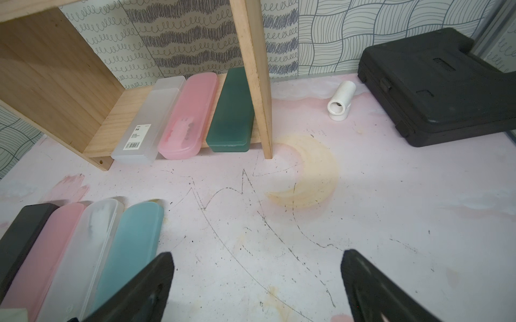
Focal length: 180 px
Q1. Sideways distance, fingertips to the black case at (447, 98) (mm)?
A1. Right by 301mm

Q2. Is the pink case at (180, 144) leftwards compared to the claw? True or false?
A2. True

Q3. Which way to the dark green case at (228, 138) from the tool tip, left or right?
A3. Left

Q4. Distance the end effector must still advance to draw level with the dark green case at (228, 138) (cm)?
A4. ~20.9cm

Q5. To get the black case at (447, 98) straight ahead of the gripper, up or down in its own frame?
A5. Up

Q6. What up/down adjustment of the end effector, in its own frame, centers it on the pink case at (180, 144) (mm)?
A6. Down by 32mm

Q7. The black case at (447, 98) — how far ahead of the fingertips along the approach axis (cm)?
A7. ~23.3cm

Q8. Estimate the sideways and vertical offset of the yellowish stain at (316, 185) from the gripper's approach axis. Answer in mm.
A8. Right by 104mm and down by 93mm

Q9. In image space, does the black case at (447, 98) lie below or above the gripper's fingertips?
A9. Above

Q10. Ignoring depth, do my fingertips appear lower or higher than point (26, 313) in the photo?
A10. Higher

